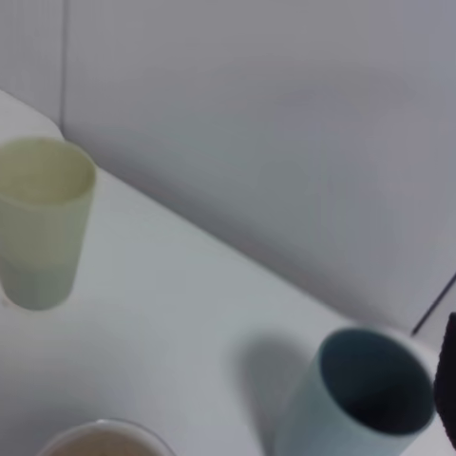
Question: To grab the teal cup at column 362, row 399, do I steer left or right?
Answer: right

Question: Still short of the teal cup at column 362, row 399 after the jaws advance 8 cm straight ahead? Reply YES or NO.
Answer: YES

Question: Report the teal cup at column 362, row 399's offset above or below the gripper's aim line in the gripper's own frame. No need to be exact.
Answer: down: 15 cm

